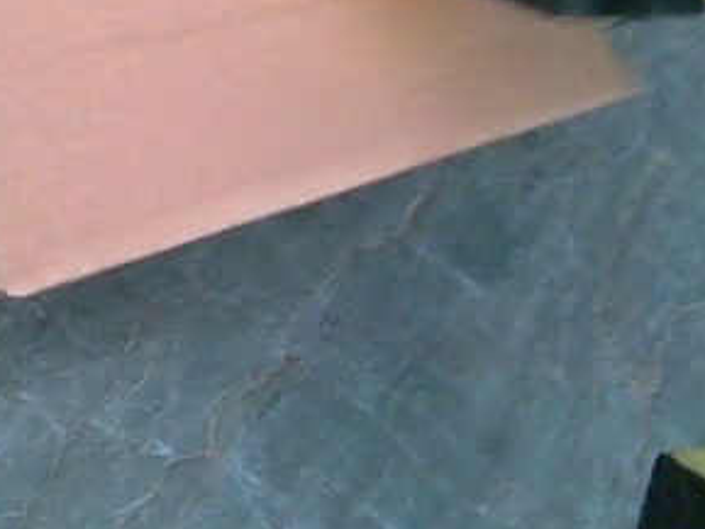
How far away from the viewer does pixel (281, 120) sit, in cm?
about 18.5 cm
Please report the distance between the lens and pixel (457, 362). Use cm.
about 24.1 cm
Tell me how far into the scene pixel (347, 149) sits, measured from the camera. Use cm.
about 18.9 cm
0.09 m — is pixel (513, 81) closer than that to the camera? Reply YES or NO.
NO
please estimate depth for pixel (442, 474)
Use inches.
about 9.0 in
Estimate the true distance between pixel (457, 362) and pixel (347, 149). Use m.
about 0.074 m
